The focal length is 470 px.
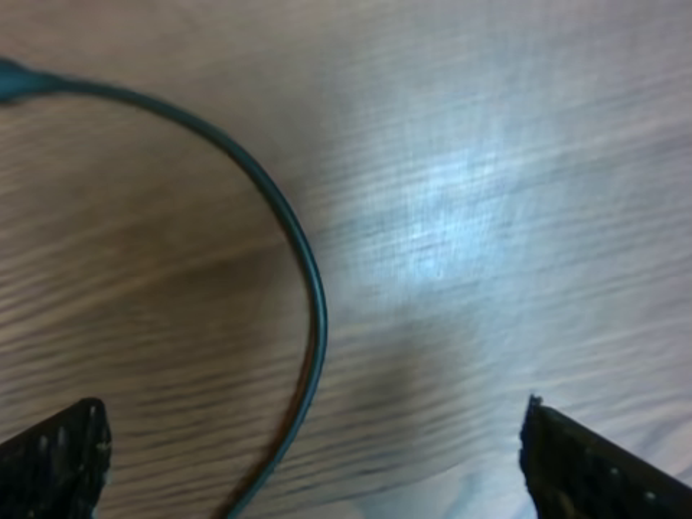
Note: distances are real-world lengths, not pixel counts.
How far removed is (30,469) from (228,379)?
8.5 centimetres

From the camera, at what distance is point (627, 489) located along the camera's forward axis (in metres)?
0.066

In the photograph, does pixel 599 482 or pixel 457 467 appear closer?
pixel 599 482

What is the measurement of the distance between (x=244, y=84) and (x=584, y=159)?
0.109 meters

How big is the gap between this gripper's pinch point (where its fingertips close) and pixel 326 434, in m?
0.063

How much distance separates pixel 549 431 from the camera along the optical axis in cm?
8.6

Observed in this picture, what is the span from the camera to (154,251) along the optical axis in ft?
0.488

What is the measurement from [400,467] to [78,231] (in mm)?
131

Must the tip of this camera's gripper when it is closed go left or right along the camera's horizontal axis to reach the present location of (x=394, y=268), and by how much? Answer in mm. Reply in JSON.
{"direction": "right", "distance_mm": 21}

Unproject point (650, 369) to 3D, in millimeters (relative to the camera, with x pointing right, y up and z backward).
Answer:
(98, -35, -154)

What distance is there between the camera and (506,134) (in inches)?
5.86

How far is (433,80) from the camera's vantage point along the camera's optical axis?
0.484 ft

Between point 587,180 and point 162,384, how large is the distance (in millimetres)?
151

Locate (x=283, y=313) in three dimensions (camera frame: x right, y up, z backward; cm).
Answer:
(-2.0, -1.7, -15.1)

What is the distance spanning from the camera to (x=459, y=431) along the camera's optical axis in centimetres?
15.4

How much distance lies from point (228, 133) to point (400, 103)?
0.055 meters

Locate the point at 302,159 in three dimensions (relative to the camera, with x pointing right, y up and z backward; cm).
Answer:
(-1.4, 3.2, -14.8)

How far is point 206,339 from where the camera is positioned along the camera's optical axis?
0.151 metres

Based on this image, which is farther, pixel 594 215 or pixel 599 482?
pixel 594 215

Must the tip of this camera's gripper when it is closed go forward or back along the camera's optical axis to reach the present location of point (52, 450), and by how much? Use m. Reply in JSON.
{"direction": "back", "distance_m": 0.022}

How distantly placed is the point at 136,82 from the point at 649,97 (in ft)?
0.529

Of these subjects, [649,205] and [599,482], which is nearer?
[599,482]

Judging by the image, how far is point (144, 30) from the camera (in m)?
0.145

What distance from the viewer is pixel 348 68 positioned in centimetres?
14.7

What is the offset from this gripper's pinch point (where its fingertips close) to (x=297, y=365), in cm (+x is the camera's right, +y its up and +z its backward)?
(-1.0, -0.1, -5.7)
